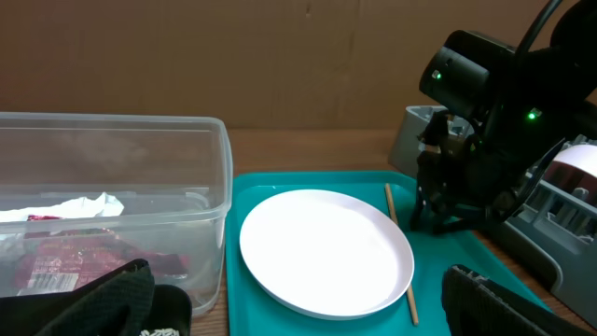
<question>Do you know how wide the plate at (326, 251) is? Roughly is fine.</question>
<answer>roughly 18 cm</answer>
